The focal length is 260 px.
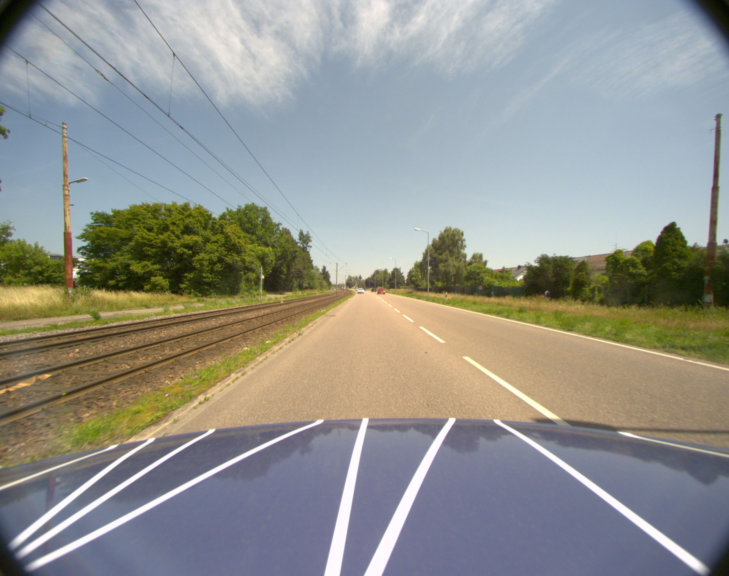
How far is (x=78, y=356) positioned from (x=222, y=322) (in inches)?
233

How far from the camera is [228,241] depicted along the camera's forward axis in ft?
101

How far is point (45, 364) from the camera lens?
18.1 feet

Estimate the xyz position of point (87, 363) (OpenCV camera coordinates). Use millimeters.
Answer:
(-6212, 1618, 5710)

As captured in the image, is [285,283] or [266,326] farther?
[285,283]

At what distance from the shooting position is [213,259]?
1159 inches

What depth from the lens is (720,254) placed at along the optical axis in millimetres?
12820

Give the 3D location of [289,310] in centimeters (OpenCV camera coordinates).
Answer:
(-536, 137, 1793)

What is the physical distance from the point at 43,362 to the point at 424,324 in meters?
11.4

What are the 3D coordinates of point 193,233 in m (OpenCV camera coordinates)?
(-19.69, -6.54, 29.27)

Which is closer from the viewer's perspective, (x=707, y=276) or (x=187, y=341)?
(x=187, y=341)

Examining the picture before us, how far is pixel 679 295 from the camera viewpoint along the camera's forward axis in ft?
47.5

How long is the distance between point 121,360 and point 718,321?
17540 mm

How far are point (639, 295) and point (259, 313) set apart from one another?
2457 cm

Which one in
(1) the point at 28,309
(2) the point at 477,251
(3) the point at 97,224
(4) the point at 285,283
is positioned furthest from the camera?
(4) the point at 285,283

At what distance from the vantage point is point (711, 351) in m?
6.08

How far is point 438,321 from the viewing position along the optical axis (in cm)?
1239

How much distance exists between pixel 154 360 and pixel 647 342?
41.1 feet

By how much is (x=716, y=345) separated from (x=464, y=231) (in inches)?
1995

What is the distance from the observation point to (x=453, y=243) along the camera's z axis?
54.0 metres

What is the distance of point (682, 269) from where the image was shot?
14.2 m

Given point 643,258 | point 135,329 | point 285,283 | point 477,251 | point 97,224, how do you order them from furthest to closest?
point 285,283, point 477,251, point 97,224, point 643,258, point 135,329

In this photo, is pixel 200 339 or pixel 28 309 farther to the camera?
pixel 28 309
